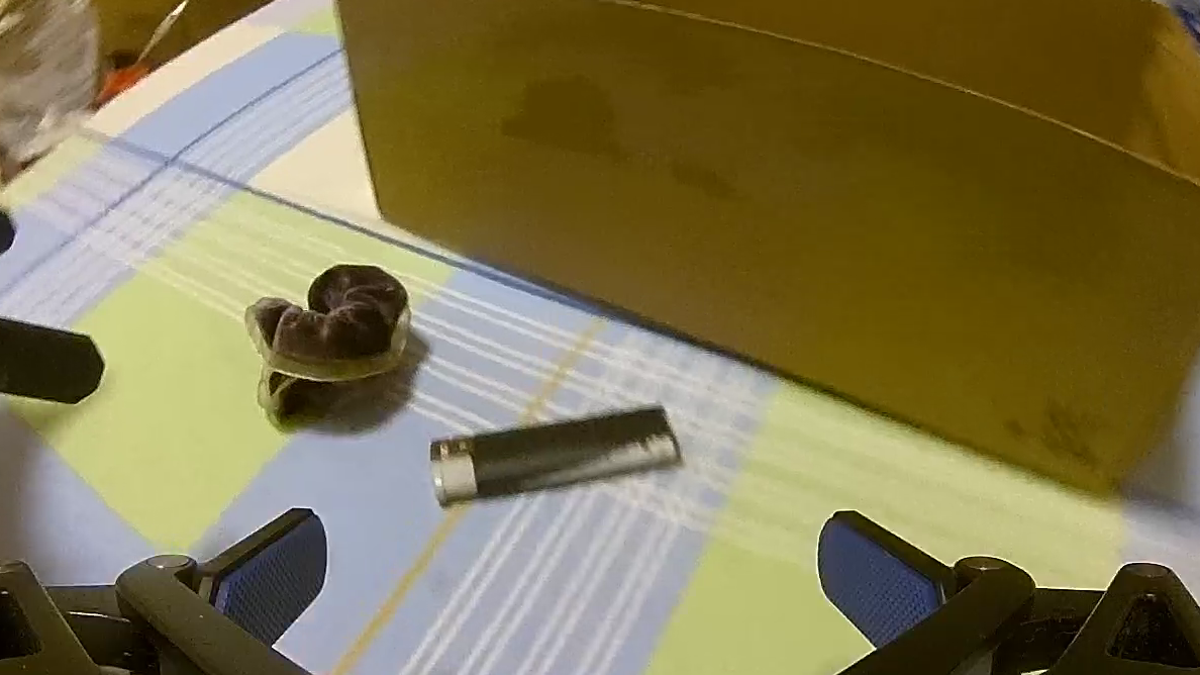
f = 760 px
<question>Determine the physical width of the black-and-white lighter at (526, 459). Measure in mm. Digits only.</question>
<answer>21</answer>
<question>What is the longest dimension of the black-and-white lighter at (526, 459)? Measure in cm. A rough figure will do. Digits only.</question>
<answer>8</answer>
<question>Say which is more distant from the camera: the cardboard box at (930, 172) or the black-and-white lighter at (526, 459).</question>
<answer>black-and-white lighter</answer>
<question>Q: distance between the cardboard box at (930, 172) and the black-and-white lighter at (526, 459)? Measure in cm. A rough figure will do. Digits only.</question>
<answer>15</answer>
